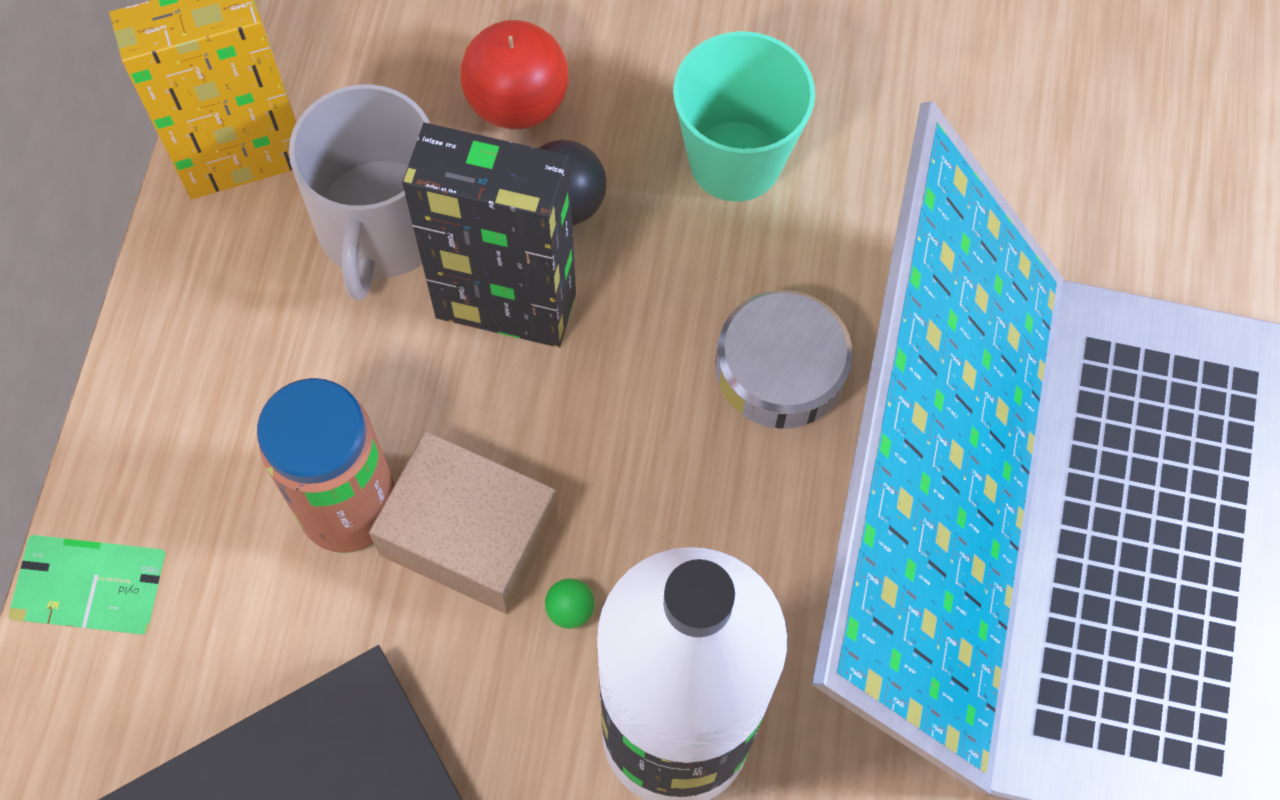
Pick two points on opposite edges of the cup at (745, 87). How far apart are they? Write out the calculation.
True span ≈ 10.6 cm
Endpoints: (697, 182), (772, 37)
Apparent span = √((772 - 697)² + (182 - 37)²) = 163 px
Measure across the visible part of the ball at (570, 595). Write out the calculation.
True span ≈ 3.0 cm
Endpoints: (570, 578), (570, 628)
Apparent span = 628 - 578 = 50 px
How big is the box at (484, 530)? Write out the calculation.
True span ≈ 9.4 cm
Endpoints: (393, 488), (537, 554)
Apparent span = √((537 - 393)² + (554 - 488)²) = 158 px
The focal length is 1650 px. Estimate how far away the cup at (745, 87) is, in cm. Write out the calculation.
Depth = focal length × true span / apparent span = 1650 × 10.6 / 163 = 107.3 cm
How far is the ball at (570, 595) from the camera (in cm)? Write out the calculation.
Depth = focal length × true span / apparent span = 1650 × 3.0 / 50 = 99.0 cm
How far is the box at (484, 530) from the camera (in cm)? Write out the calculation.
Depth = focal length × true span / apparent span = 1650 × 9.4 / 158 = 98.2 cm
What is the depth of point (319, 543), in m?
1.01
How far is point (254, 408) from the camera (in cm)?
105.7
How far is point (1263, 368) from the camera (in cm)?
106.2
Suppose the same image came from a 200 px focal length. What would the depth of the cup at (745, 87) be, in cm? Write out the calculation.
Depth = focal length × true span / apparent span = 200 × 10.6 / 163 = 13.0 cm
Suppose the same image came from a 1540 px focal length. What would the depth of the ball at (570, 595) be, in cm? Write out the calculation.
Depth = focal length × true span / apparent span = 1540 × 3.0 / 50 = 92.4 cm
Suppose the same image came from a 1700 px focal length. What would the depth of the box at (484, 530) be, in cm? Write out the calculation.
Depth = focal length × true span / apparent span = 1700 × 9.4 / 158 = 101.1 cm
